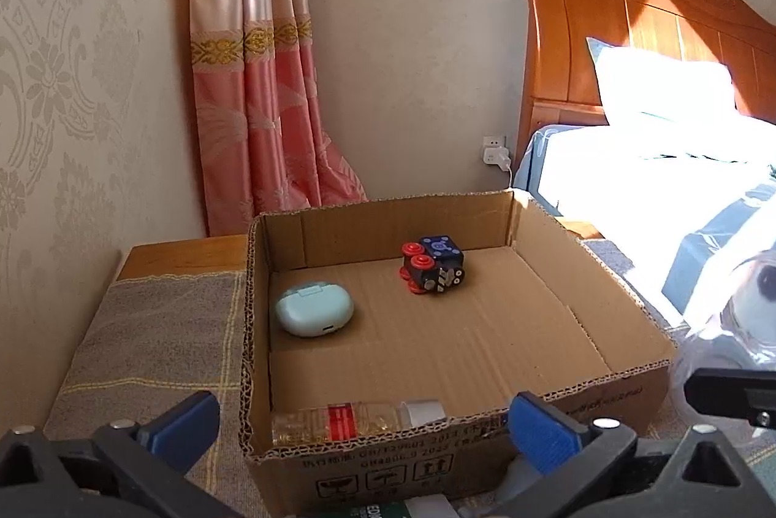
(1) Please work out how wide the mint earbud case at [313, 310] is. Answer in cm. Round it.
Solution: roughly 6 centimetres
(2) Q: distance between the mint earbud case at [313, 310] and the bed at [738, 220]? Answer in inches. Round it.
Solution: roughly 41 inches
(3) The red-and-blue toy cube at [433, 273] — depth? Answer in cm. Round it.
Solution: roughly 37 centimetres
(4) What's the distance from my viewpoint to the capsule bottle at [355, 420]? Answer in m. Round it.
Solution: roughly 0.23 metres
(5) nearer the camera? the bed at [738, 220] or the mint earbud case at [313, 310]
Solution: the mint earbud case
